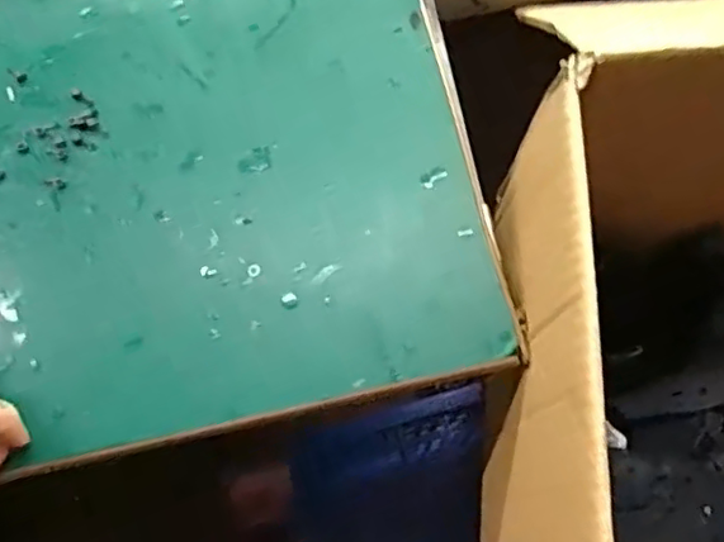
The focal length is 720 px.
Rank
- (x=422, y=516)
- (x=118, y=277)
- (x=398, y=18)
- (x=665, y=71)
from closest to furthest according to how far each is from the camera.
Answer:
(x=665, y=71) < (x=118, y=277) < (x=398, y=18) < (x=422, y=516)

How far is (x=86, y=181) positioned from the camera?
1.341 feet

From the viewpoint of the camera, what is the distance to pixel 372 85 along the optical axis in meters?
0.426

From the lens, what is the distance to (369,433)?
2.306ft

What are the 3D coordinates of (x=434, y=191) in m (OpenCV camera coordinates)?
(0.040, -0.044, 0.398)

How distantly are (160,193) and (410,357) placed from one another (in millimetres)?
167

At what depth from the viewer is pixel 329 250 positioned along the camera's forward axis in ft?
1.281

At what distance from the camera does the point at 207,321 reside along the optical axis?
0.377 m

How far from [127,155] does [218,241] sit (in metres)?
0.079

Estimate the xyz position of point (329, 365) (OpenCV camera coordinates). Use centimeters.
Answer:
(-1.7, 4.8, 36.6)

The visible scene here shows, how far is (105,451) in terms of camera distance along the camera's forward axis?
1.179 feet

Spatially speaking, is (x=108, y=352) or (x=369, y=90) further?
(x=369, y=90)

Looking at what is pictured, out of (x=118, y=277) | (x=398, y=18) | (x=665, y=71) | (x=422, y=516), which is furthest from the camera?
(x=422, y=516)

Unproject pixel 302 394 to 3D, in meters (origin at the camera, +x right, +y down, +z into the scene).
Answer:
(-0.030, 0.061, 0.361)

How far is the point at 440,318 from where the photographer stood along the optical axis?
370mm

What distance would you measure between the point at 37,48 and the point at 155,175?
12.0cm

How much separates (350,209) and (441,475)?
14.67 inches

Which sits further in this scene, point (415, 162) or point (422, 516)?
point (422, 516)

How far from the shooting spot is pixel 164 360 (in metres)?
0.369

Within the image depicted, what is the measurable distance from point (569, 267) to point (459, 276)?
0.080 m

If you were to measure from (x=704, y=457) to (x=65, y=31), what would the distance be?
52.0 cm

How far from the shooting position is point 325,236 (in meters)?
0.393

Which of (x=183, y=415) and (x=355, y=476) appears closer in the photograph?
(x=183, y=415)
